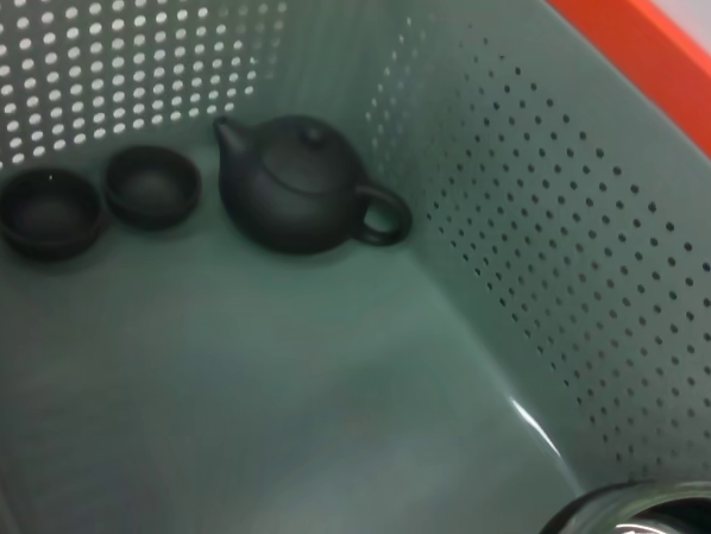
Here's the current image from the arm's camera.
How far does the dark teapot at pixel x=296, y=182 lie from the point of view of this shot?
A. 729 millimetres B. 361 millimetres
B.
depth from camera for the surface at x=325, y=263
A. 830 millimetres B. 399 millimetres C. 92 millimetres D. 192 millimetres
B.
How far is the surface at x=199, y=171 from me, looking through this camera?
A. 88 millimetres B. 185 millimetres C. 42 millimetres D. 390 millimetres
D.
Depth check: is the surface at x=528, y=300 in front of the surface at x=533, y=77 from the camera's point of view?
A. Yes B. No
B.
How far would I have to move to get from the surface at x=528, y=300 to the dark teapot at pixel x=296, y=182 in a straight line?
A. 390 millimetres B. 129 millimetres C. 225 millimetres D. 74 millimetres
B.
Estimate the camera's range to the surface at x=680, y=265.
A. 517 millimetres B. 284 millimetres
B.
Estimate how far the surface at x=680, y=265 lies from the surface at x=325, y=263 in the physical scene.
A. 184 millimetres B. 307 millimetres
A.
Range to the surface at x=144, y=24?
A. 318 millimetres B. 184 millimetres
A.
